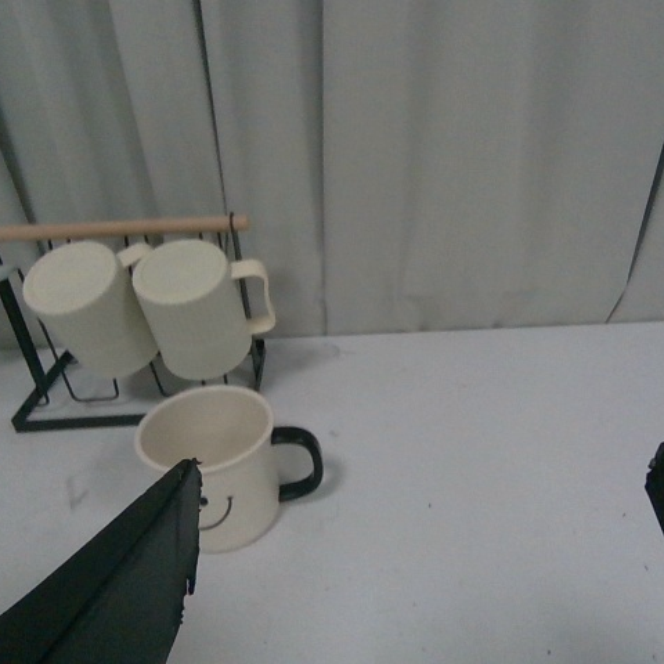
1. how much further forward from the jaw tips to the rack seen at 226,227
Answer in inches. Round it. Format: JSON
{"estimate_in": 15}
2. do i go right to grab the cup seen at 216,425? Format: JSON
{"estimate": false}
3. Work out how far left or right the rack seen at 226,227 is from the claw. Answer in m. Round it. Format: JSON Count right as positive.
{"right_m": -0.12}
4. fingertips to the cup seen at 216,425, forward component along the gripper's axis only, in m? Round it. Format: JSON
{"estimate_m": 0.26}
